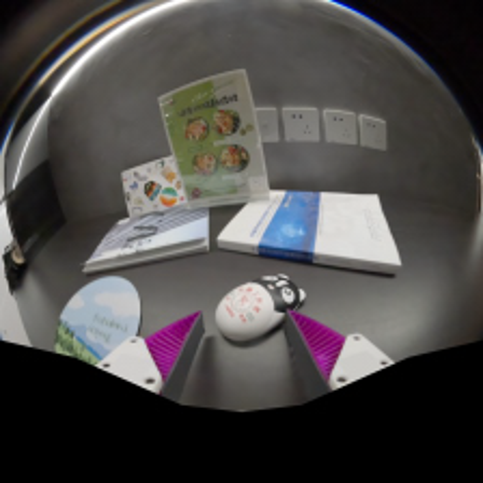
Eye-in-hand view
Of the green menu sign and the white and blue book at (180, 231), the green menu sign is taller.
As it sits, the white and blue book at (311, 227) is 3.1 cm tall.
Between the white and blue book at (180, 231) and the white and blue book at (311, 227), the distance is 25.1 cm.
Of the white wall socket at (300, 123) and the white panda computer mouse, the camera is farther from the white wall socket.
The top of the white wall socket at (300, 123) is 22.4 cm above the work surface.
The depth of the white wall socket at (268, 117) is 37.9 cm.
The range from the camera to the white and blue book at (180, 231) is 36.8 cm.
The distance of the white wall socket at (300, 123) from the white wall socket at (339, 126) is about 10.1 cm.
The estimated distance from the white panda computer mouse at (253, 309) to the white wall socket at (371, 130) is 50.6 cm.
